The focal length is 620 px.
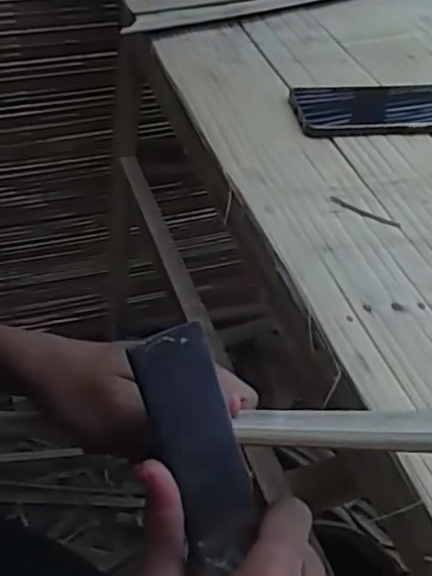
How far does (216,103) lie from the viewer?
24.47 inches

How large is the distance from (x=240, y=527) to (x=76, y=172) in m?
0.821

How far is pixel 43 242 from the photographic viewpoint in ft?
3.609

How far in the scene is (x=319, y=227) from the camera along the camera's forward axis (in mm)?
491

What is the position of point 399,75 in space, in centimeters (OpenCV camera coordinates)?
(21.5, -25.0, 71.4)

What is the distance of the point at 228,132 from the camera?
0.575 meters

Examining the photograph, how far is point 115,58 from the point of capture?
0.885 meters

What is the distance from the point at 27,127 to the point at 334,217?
604 mm

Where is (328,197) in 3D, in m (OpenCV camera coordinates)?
(0.094, -0.076, 0.517)

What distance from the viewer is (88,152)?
983 millimetres

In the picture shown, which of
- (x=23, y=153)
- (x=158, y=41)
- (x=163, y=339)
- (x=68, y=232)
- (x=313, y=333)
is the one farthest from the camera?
(x=68, y=232)

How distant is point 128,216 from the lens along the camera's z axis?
42.94 inches

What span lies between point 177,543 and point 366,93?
50.2 centimetres

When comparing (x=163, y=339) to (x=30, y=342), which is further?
(x=30, y=342)

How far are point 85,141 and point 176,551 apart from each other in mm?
808

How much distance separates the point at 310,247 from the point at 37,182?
2.184 feet

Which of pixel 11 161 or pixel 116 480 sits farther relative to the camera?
pixel 116 480

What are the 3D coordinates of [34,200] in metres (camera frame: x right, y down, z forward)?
(-0.308, -0.149, 1.032)

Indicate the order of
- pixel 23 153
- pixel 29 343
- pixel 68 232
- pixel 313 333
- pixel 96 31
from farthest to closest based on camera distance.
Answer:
pixel 68 232
pixel 23 153
pixel 96 31
pixel 313 333
pixel 29 343

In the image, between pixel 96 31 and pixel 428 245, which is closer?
pixel 428 245

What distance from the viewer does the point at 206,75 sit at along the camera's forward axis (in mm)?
651

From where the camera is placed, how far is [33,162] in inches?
38.34

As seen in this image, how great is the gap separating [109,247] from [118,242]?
0.066 ft
